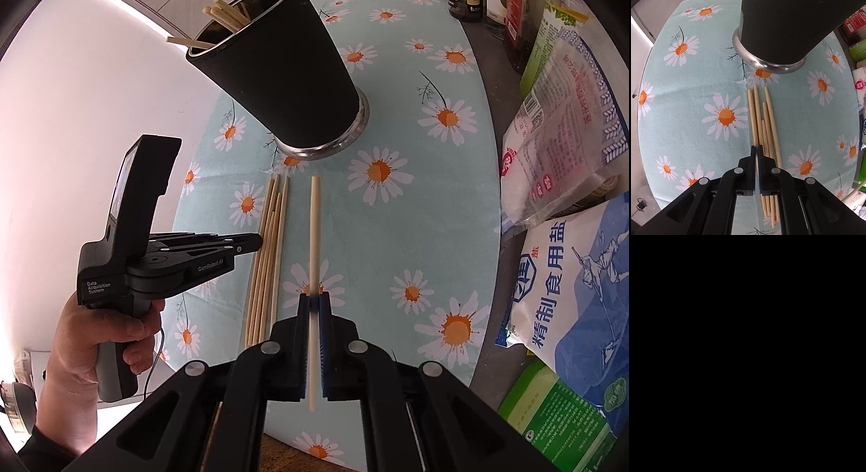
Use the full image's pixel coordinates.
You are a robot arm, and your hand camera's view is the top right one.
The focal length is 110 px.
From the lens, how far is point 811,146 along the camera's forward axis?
140 millimetres

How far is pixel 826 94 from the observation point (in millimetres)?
148

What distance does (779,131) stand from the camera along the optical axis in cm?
13.6

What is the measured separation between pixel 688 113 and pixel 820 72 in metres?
0.209

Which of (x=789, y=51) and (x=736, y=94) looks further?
(x=736, y=94)

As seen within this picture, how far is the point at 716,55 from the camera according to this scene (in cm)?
13.3

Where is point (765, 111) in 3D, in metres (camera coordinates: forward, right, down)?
(0.133, 0.021, -0.007)

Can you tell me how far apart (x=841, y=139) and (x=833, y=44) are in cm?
22.2

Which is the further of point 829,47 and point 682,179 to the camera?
point 829,47

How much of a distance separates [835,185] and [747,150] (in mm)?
202

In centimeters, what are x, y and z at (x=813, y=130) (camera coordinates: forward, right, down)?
(14.2, 9.4, 1.8)

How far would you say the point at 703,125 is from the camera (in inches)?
4.96

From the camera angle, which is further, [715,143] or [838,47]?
[838,47]

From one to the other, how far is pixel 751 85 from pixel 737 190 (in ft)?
0.375

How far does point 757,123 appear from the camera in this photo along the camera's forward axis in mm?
132

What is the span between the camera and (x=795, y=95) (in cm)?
14.1

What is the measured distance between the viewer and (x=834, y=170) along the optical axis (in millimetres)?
143
